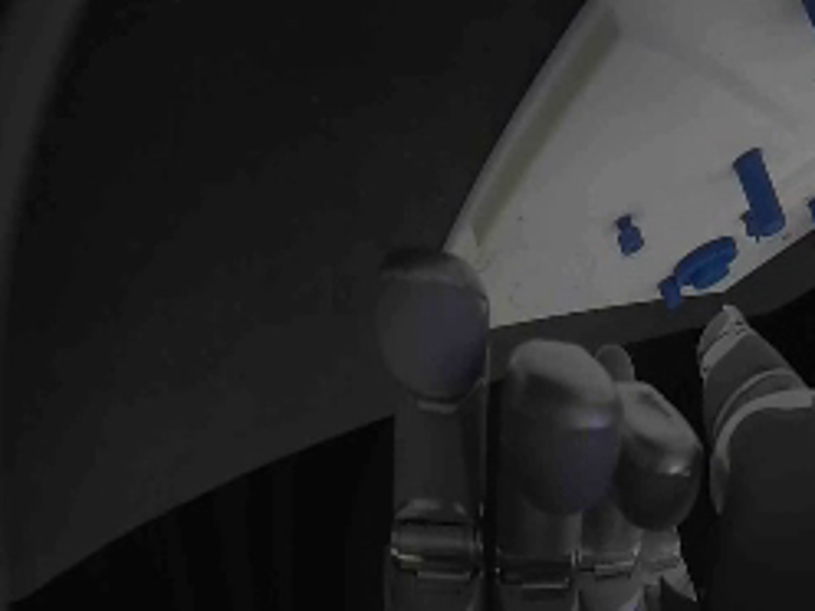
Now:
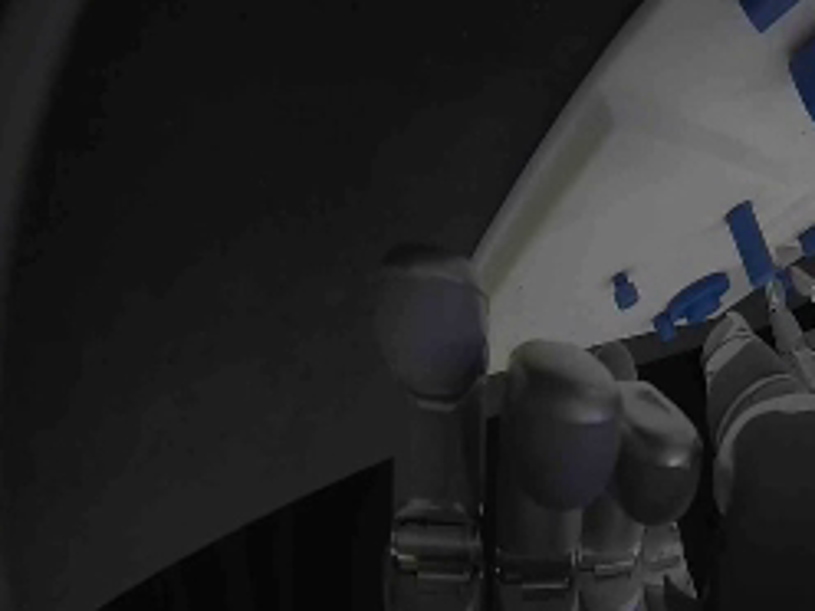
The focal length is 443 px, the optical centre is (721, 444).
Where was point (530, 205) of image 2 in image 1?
[535, 121]
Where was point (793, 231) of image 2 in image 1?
[804, 196]
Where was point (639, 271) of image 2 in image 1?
[644, 214]
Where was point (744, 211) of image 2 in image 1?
[753, 161]
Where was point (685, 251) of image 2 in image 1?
[693, 198]
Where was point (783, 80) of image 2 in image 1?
[796, 13]
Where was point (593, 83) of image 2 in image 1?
out of view
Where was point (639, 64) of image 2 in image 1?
out of view
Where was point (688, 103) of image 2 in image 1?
[698, 26]
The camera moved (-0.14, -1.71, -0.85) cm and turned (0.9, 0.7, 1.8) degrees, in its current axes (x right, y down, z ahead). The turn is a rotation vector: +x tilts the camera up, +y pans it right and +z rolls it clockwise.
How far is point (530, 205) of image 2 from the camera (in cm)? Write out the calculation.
Match in image 1: (535, 121)
Lens distortion: too large to triangulate
Estimated depth ≈ 13.5 cm
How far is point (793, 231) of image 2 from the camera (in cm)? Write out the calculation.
Match in image 1: (804, 196)
Lens distortion: too large to triangulate
Estimated depth ≈ 33.5 cm
